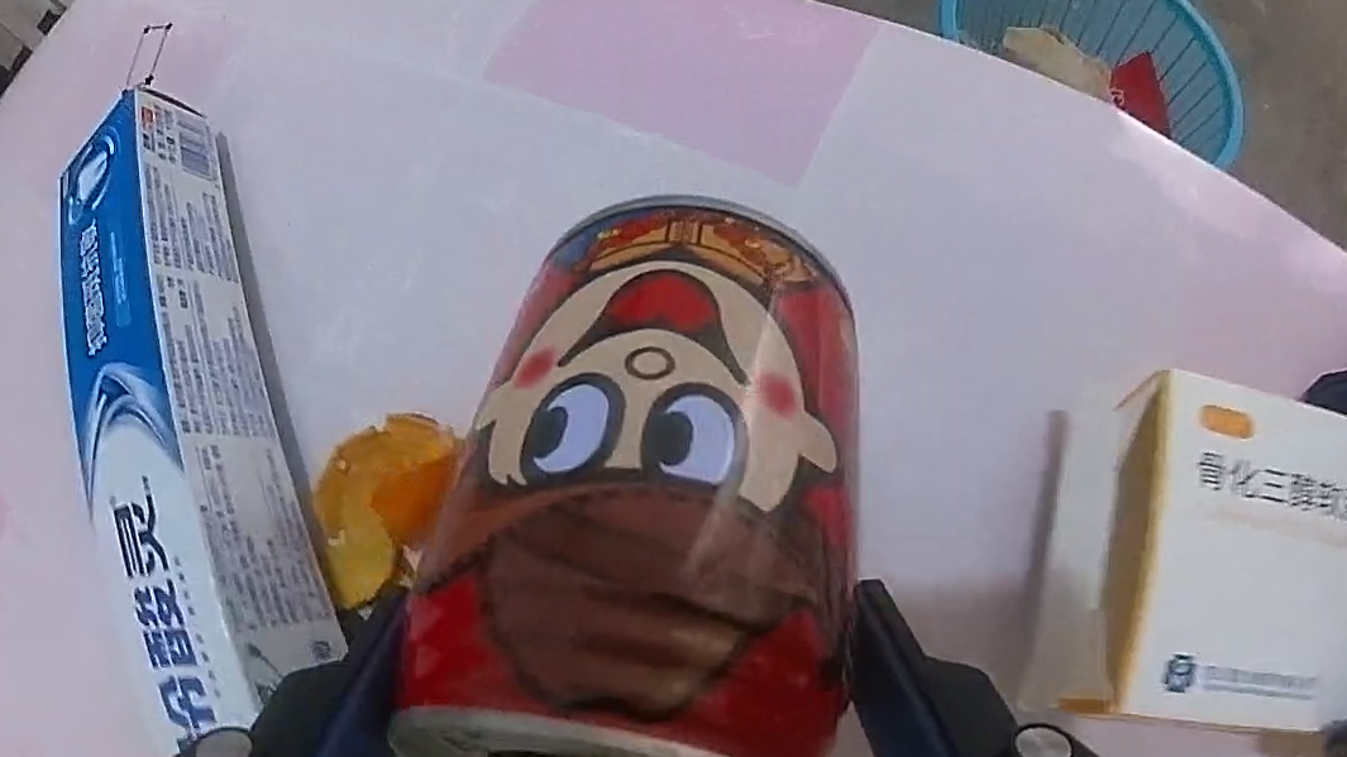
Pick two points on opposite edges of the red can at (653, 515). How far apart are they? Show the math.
Real span ≈ 5.5 cm
Opposite edges: (452, 485), (854, 545)
Span in pixels = √((854 − 452)² + (545 − 485)²) = 406 px
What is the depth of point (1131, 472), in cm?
13.6
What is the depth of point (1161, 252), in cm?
16.8
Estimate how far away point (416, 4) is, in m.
0.221
